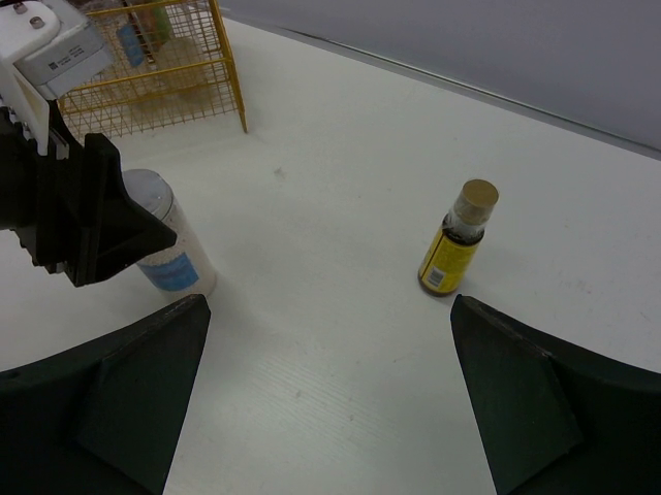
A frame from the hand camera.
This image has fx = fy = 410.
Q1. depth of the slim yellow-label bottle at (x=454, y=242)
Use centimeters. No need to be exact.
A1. 34cm, roughly.

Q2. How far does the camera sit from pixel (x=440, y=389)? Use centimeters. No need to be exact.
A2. Pixel (x=440, y=389) sits about 38cm away.

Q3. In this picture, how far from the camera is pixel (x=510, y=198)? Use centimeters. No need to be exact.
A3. About 49cm from the camera.

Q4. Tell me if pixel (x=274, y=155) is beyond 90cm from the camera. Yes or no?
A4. No

